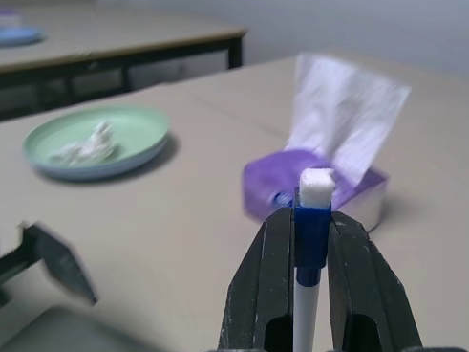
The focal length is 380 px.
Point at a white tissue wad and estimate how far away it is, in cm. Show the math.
Position in the image: (347, 105)
Edge pixels: (295, 93), (385, 138)
Apparent span = sqrt((385 - 295)^2 + (138 - 93)^2) = 101 px
Actual span: about 10.1 cm
Depth = focal length * actual span / apparent span = 380 * 10.1 / 101 = 38.0 cm
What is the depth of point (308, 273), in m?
0.137
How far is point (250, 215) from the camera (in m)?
0.421
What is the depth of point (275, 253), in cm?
10.1
